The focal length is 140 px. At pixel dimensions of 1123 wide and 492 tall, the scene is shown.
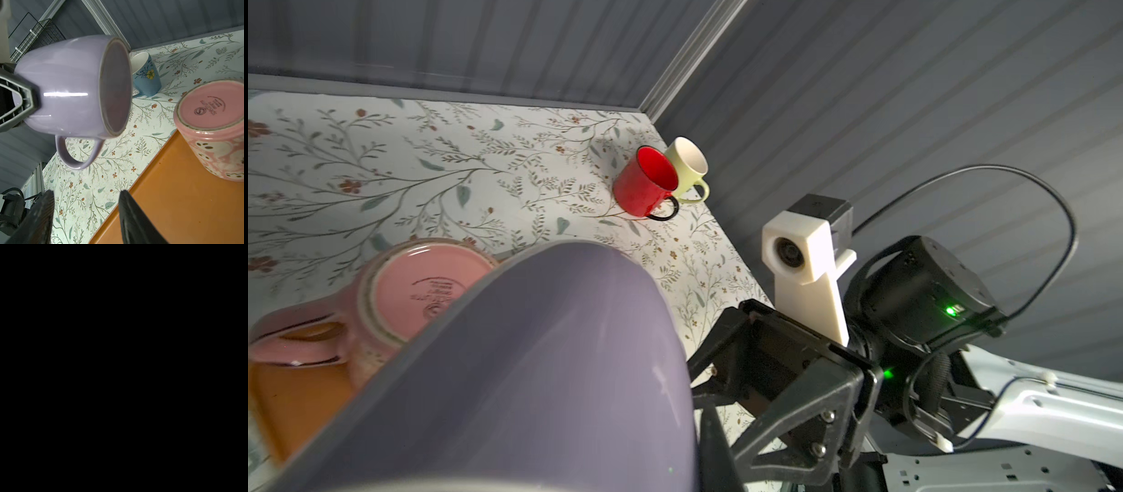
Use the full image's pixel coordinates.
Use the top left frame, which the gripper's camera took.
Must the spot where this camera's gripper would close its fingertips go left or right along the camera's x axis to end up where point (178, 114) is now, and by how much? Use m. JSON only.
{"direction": "right", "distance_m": 0.099}

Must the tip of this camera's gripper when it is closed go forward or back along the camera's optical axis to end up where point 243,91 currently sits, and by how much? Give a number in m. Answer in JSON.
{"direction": "forward", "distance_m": 0.096}

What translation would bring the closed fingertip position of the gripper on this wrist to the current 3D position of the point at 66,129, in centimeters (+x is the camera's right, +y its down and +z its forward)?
(-1.7, -4.3, 0.7)

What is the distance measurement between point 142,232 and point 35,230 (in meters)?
0.047

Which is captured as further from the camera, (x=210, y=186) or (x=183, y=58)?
(x=183, y=58)

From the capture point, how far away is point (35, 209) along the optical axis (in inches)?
2.54

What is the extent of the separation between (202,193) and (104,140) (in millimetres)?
215

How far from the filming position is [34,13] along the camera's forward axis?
47.5 cm

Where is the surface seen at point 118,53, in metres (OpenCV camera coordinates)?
(-0.003, -0.046, 0.100)

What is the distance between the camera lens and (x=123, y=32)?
683 mm

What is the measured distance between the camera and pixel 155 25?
0.559 metres

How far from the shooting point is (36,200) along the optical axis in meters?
0.485

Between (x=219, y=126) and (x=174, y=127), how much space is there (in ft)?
0.567

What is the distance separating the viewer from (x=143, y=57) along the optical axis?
0.403 meters

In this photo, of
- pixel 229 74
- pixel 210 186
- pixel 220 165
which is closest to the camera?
pixel 220 165

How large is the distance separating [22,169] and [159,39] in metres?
0.865

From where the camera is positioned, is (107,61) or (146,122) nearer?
(107,61)

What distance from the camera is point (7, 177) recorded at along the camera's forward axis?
1.936 feet

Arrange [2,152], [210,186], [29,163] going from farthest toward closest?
1. [29,163]
2. [2,152]
3. [210,186]

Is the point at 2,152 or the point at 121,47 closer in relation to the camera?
the point at 121,47

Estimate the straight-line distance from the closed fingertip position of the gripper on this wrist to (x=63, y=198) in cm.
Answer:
41.5

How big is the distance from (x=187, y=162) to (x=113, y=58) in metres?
0.258

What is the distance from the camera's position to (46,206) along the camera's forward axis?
7.0 cm

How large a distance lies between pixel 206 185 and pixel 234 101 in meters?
0.137

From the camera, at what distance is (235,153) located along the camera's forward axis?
0.193 meters

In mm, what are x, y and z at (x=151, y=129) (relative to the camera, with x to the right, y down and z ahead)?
(68, 19, 383)

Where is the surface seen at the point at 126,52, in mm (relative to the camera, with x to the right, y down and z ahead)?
(2, -51, 109)
